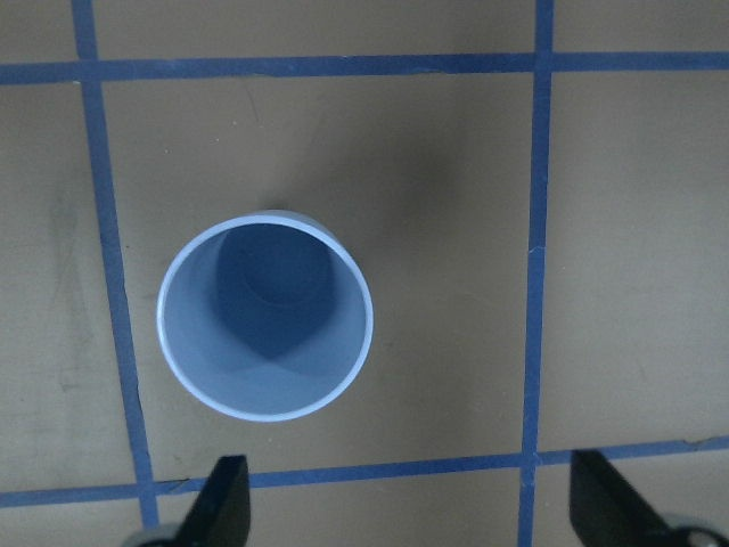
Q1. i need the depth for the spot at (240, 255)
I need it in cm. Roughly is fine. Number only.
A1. 29

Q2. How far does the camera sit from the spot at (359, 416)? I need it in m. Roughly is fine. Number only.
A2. 0.32

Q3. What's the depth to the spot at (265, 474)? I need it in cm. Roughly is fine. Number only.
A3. 32

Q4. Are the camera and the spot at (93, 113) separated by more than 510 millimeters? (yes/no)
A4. No

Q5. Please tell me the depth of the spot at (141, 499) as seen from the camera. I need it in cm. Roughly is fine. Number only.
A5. 32

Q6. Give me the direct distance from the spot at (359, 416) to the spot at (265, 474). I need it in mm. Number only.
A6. 68

